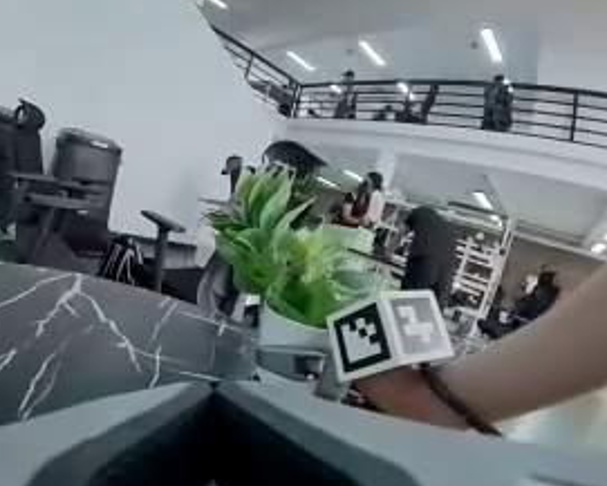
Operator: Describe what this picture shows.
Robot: A hand-held gripper's view of an office-like space shows a leafy plant in a pale pot beside a dark marbled surface, with a forearm, a patterned marker cube, chairs and people around a room with an upper balcony.
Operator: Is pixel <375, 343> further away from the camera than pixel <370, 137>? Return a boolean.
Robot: False
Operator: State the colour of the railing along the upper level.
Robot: The railing is black.
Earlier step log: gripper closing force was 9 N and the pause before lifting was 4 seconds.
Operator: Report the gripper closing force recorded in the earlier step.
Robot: 9 N
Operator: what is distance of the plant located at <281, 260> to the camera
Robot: Approx. 0.403 metres
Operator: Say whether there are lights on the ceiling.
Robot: Yes, there are several lights on the ceiling.
